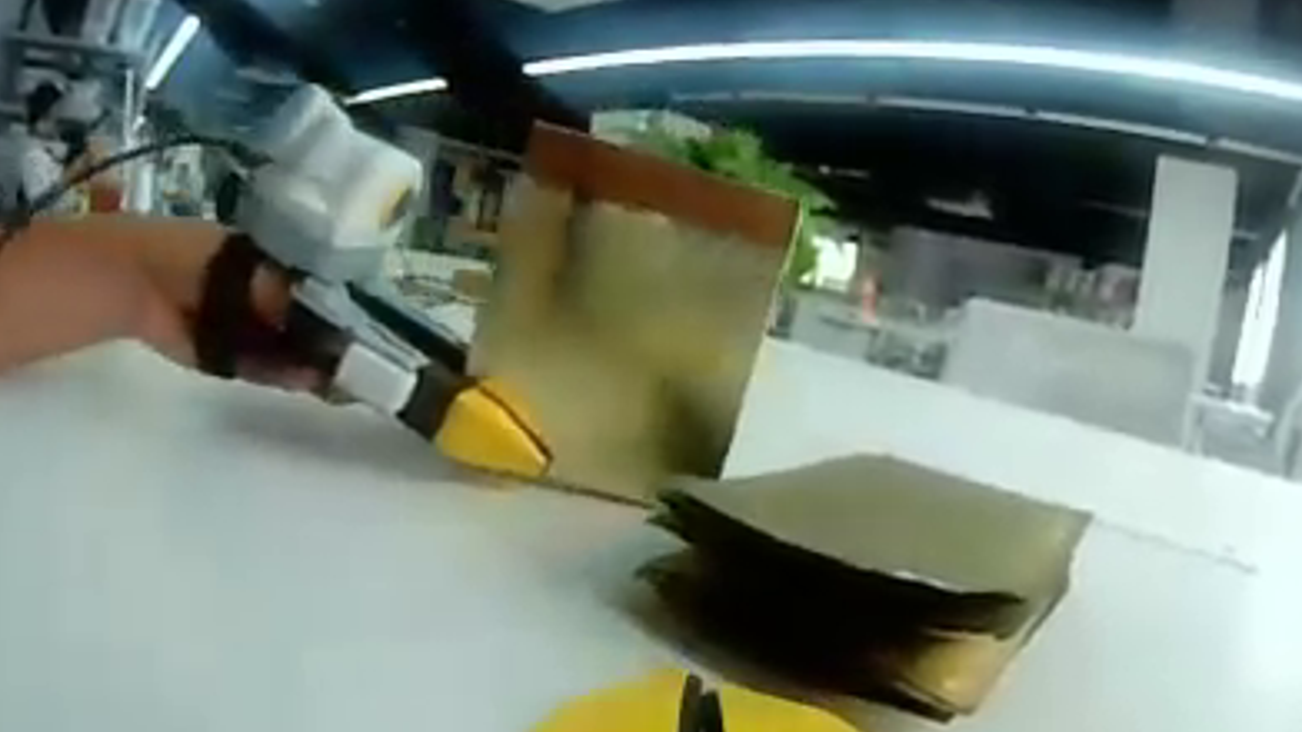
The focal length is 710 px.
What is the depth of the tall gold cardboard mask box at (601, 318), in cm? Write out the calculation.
Physical size: about 12.1 cm
Endpoints: (493, 285), (751, 365)
Apparent size = sqrt((751 - 493)^2 + (365 - 285)^2) = 270 px
Depth = focal length * physical size / apparent size = 710 * 12.1 / 270 = 31.8 cm
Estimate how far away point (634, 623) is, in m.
0.21
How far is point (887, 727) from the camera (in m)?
0.17
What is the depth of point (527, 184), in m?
0.29
